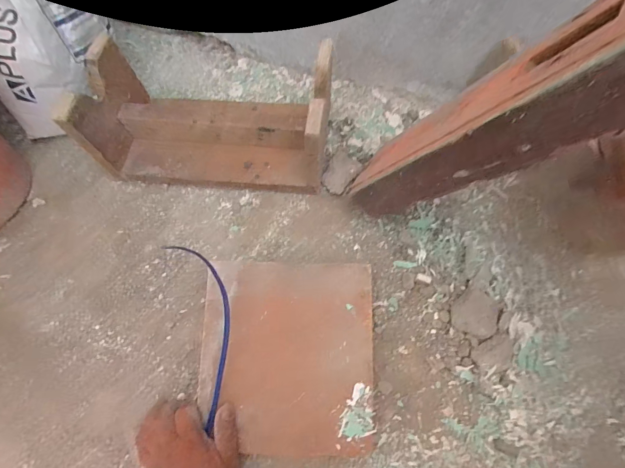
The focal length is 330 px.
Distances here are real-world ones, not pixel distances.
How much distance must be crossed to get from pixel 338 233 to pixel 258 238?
125 millimetres

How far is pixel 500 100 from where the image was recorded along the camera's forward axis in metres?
0.260

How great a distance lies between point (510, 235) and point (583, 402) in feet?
0.756

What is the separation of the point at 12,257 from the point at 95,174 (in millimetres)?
180

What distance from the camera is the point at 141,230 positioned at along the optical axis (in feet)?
1.774

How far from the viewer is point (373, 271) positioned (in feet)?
1.608

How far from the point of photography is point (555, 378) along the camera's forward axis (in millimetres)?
430

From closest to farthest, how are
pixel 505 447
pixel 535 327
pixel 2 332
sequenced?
1. pixel 505 447
2. pixel 535 327
3. pixel 2 332

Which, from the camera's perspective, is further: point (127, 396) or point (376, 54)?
point (376, 54)

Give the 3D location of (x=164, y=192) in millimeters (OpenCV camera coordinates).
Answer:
(-250, -71, 566)

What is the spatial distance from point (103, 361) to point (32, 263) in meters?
0.211

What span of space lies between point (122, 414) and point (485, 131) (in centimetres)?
53.9

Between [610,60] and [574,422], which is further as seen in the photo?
[574,422]

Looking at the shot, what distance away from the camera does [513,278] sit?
0.453 meters

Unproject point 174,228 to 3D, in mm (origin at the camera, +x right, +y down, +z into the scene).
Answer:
(-222, -9, 540)

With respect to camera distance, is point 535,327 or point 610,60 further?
point 535,327

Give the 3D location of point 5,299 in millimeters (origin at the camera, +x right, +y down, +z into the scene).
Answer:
(-479, 102, 522)

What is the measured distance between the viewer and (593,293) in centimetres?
47.0

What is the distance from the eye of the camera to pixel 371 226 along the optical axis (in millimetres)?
513

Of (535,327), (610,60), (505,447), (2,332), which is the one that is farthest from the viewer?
(2,332)

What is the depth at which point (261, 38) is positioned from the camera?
60.0 cm

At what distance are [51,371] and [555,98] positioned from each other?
656mm

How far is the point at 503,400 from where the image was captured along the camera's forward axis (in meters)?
0.408
